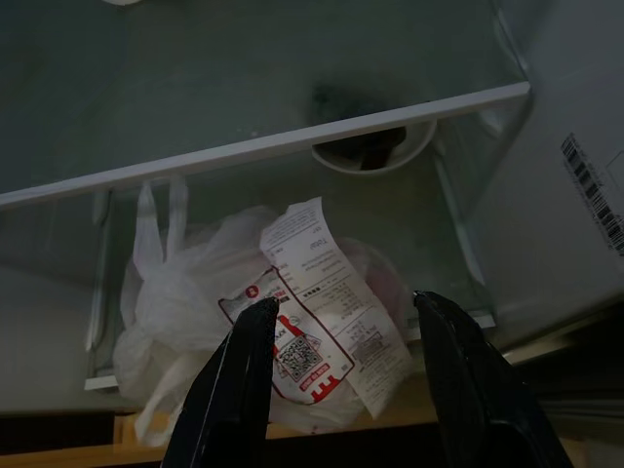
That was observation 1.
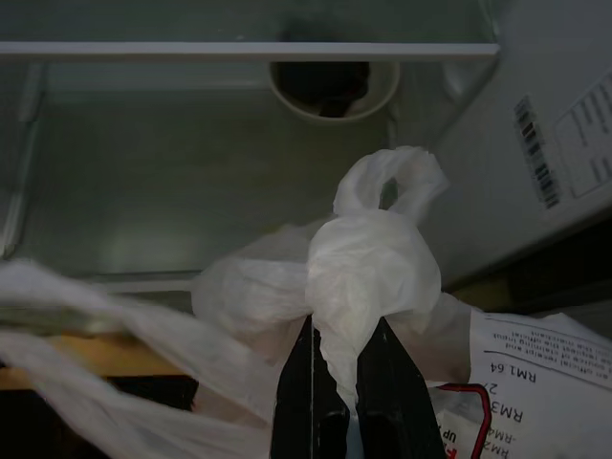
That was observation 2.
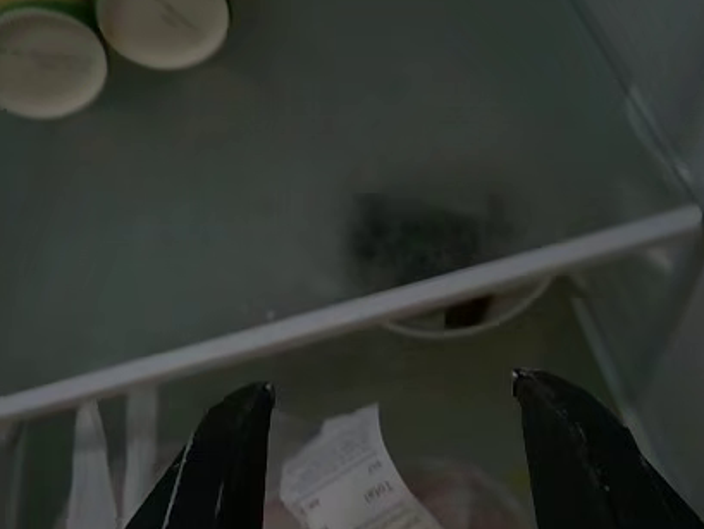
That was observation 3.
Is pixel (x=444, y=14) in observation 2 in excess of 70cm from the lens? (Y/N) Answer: N
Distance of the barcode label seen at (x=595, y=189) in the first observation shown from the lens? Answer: 20.6cm
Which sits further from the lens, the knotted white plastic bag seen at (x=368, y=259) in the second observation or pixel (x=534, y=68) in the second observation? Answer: Pixel (x=534, y=68) in the second observation
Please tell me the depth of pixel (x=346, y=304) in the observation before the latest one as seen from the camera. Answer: 8.1cm
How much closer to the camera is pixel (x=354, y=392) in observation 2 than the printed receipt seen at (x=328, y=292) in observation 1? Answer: 20.8cm
